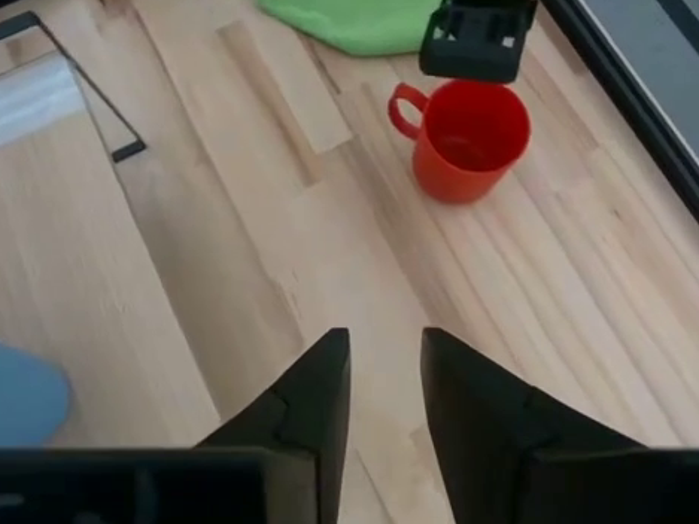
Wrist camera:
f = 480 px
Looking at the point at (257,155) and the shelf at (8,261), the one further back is the point at (257,155).
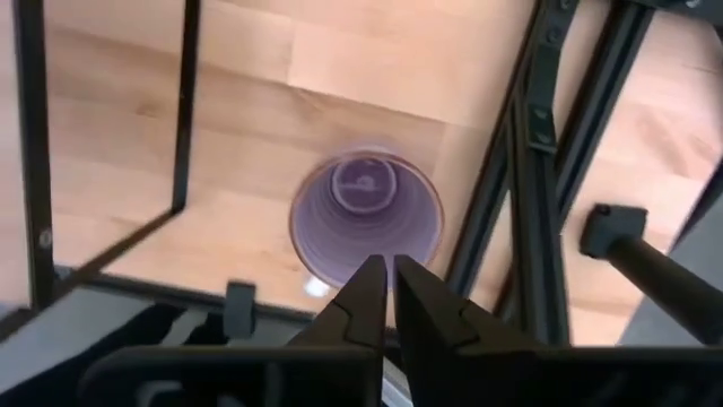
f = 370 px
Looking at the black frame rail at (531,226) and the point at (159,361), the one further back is the black frame rail at (531,226).
